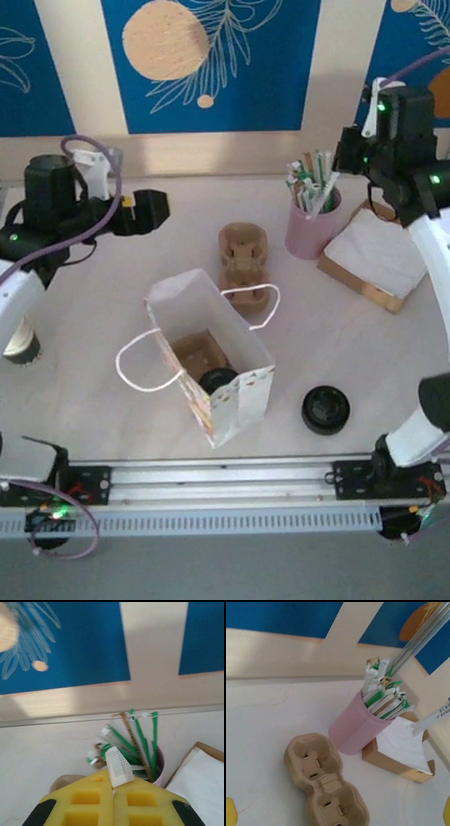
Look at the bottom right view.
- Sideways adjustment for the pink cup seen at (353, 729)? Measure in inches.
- right: 1.4 in
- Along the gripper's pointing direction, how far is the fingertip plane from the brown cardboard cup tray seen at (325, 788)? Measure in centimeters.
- 22.7 cm
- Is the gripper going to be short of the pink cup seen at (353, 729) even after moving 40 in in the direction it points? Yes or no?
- no
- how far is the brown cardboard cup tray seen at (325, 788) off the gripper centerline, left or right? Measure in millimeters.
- left: 24 mm
